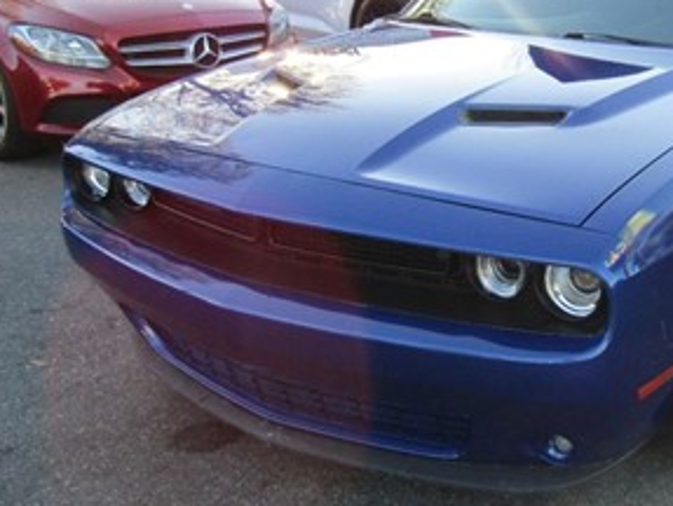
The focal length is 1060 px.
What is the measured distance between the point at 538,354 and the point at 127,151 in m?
1.35

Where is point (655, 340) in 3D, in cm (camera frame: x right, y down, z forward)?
(68, 19, 221)

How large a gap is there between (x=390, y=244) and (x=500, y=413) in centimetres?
43

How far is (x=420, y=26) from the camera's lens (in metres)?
3.75

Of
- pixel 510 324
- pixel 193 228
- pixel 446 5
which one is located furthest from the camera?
pixel 446 5

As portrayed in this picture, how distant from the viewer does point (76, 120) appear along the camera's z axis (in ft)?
19.0

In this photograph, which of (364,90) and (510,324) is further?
(364,90)

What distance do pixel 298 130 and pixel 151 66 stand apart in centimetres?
325

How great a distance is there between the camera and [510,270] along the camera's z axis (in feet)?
7.31

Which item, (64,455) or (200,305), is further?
(64,455)

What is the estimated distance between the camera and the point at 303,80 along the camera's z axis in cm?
319

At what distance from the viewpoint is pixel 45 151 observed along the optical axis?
248 inches

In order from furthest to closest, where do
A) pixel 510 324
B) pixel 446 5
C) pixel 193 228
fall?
pixel 446 5, pixel 193 228, pixel 510 324

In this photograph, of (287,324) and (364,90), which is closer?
(287,324)

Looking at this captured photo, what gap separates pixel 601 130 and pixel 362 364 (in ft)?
2.67

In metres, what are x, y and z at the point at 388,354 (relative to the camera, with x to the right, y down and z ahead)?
(0.11, 0.22, 2.29)

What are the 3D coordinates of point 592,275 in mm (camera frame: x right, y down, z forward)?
(520, 46, 2108)

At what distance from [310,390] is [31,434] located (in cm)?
110

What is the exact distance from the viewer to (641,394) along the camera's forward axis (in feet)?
7.35

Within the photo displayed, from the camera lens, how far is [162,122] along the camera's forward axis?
3056 millimetres

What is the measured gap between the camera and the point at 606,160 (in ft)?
7.66

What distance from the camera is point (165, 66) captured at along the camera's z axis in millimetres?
5856

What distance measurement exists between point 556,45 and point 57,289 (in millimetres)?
2201
